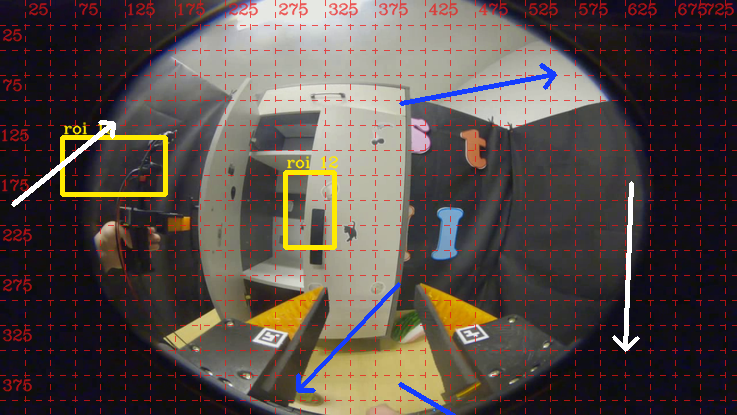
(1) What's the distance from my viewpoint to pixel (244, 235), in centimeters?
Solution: 50.2
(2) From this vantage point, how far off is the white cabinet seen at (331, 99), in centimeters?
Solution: 48.6
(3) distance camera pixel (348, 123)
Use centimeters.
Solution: 43.9
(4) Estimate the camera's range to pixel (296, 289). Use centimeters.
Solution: 51.6
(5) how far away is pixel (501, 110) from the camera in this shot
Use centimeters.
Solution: 101.3
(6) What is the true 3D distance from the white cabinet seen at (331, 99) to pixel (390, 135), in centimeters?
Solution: 24.7
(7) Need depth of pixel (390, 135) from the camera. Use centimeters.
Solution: 47.8
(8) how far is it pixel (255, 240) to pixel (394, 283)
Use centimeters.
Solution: 51.7
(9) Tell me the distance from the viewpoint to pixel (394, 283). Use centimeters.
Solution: 48.3
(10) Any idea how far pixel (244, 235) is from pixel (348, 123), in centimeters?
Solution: 50.4
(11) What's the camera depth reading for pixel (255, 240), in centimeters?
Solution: 59.1
